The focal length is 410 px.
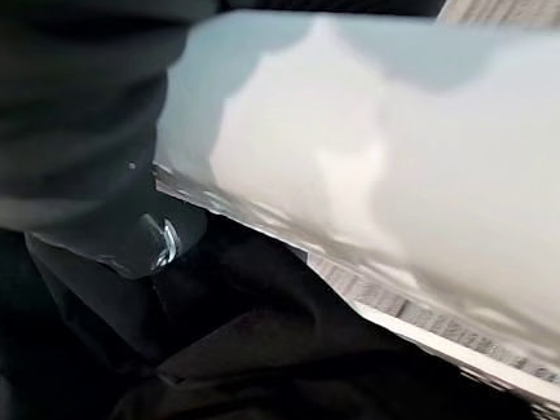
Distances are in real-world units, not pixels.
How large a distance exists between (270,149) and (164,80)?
2.2 cm

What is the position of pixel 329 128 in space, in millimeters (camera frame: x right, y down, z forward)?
(7, -12, 63)

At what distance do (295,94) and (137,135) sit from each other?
2.9cm

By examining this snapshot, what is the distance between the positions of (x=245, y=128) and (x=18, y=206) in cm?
4.0

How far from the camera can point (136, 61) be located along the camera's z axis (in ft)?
0.206

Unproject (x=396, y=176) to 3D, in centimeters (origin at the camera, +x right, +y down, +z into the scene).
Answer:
(1.6, -0.5, 6.0)

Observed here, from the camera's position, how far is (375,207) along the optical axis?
0.210 feet

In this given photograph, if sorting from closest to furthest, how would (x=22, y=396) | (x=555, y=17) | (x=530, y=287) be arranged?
1. (x=530, y=287)
2. (x=22, y=396)
3. (x=555, y=17)

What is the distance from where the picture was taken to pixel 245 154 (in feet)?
0.238

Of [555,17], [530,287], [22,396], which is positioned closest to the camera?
[530,287]

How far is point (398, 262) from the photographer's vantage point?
0.067 m

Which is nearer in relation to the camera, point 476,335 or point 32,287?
point 476,335

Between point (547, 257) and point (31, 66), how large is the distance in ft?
0.225

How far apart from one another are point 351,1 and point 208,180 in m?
0.039

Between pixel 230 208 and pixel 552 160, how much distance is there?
0.054m

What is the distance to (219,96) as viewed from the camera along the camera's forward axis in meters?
0.072

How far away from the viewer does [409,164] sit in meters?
0.058

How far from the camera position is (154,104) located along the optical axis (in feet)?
0.236

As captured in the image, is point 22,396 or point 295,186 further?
point 22,396

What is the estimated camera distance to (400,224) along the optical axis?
62mm

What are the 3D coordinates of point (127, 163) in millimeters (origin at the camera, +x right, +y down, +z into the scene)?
(-28, -8, 74)

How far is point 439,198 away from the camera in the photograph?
5.7 centimetres

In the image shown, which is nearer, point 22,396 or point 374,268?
point 374,268
